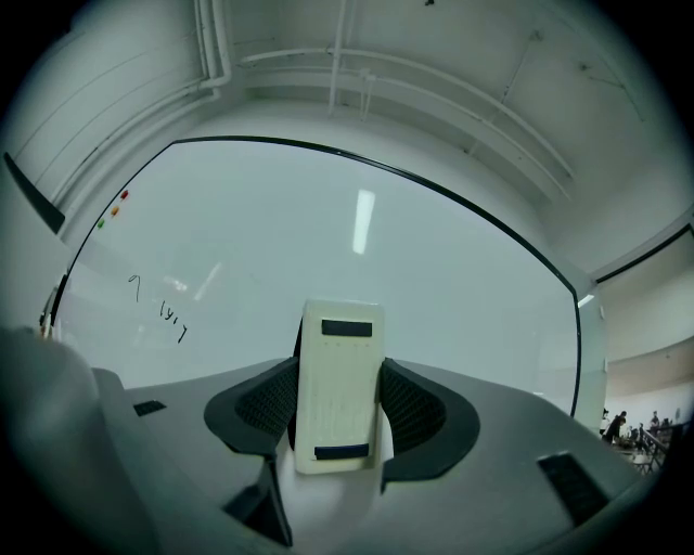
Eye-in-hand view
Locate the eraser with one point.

(338,369)

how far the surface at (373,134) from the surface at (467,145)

108.2 centimeters

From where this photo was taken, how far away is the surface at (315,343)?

9.2 centimeters

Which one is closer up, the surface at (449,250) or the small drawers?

I can't find the small drawers in this picture.

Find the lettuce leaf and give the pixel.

I can't tell, because I don't see any lettuce leaf.

